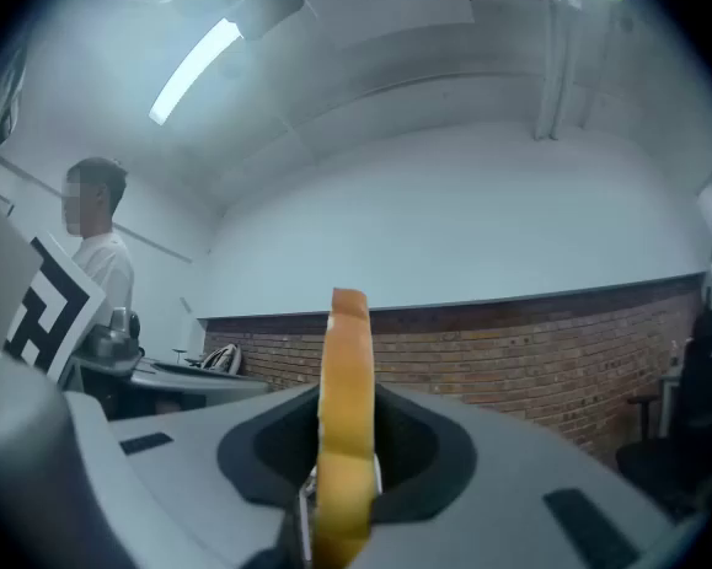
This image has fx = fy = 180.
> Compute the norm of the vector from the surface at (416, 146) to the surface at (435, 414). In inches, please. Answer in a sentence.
The estimated distance from the surface at (435, 414) to the surface at (416, 146) is 72.9 in.
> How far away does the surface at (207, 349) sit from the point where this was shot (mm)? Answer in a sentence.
The distance between the lens and the surface at (207, 349) is 1728 mm.
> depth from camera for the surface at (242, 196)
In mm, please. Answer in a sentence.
The camera sees the surface at (242, 196) at a depth of 2121 mm.
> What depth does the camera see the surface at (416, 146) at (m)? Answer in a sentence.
Along the camera's viewing axis, the surface at (416, 146) is 1.359 m out.
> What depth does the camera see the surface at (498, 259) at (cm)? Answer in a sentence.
The camera sees the surface at (498, 259) at a depth of 87.3 cm.
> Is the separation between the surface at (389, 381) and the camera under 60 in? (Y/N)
Y
